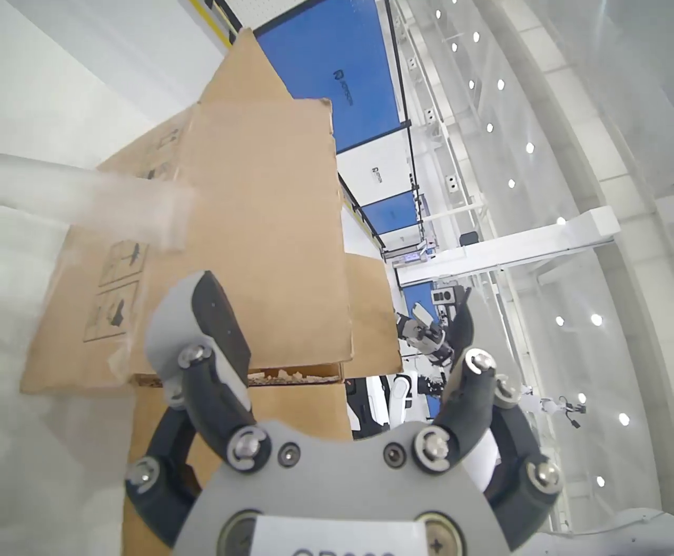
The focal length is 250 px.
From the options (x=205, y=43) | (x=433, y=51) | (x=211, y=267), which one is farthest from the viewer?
(x=433, y=51)

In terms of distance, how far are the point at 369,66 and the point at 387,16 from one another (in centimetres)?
38.4

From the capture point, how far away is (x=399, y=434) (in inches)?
2.45

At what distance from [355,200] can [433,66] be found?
201.81 inches

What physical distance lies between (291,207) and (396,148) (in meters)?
3.246

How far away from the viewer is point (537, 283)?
568.9cm

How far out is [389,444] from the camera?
0.061 m

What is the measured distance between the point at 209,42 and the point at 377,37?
4.030ft

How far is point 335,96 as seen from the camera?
228.1 cm

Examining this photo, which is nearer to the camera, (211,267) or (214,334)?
(214,334)

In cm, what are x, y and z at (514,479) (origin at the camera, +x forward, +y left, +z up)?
(6.3, -4.7, -5.5)

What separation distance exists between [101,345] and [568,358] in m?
7.578

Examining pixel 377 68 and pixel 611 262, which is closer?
pixel 377 68

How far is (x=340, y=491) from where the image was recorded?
5.3cm

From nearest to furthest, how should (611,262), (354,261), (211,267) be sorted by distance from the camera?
1. (211,267)
2. (354,261)
3. (611,262)

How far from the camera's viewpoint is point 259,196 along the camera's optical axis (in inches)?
6.84

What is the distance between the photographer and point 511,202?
223.56 inches

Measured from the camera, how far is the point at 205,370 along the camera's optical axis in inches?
2.90

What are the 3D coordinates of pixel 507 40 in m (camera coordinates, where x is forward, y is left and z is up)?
(4.718, -3.420, 4.903)

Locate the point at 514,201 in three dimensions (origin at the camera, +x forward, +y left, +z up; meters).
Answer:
(5.648, -3.970, 1.749)

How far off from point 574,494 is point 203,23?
9727mm

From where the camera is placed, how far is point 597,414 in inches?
188.97

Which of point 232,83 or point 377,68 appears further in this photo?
point 377,68
